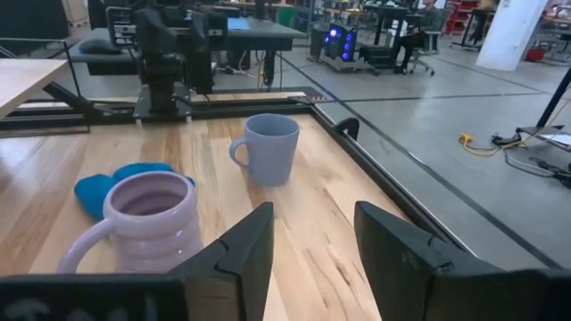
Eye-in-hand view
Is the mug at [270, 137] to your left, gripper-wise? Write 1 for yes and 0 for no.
1

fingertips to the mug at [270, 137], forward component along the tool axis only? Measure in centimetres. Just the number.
32

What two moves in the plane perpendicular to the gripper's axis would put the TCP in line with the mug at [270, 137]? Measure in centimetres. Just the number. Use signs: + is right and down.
-3, 6

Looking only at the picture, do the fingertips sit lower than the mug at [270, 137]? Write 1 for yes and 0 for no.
1

